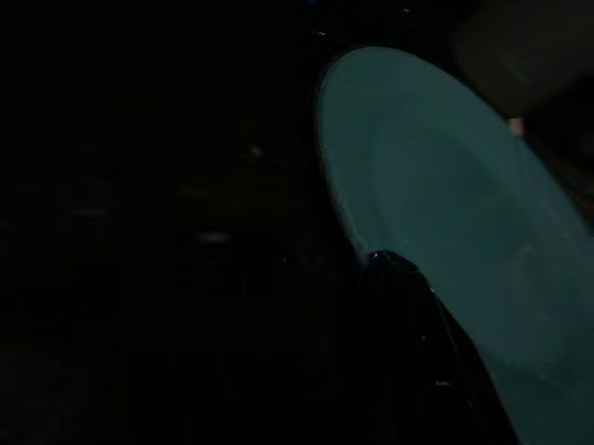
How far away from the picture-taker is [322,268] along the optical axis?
0.123 meters

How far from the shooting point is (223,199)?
120 mm

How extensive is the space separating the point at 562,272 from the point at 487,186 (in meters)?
0.059

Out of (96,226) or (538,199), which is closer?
(96,226)

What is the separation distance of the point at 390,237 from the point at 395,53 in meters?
0.102

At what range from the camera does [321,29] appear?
0.204m

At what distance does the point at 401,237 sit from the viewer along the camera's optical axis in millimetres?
147

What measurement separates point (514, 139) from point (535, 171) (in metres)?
0.023

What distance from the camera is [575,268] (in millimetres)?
201

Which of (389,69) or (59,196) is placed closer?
(59,196)

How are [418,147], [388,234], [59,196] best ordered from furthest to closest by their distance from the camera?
[418,147] → [388,234] → [59,196]

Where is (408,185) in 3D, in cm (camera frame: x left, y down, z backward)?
(-4.9, -1.6, -17.0)

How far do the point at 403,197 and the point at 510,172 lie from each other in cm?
9.6

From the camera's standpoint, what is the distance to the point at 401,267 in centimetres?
9.3

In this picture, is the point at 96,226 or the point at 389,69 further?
the point at 389,69

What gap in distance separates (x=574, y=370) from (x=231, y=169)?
162 mm

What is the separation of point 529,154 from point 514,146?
0.049 ft

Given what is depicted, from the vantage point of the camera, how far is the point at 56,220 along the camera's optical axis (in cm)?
9.3

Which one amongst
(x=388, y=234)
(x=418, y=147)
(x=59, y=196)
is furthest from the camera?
(x=418, y=147)

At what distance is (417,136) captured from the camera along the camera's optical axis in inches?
7.53

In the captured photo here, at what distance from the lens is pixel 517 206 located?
21.0 centimetres

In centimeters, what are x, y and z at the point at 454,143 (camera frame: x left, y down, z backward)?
(-8.4, -4.2, -20.6)

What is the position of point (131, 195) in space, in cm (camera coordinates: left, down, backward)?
(4.8, -0.7, -10.6)
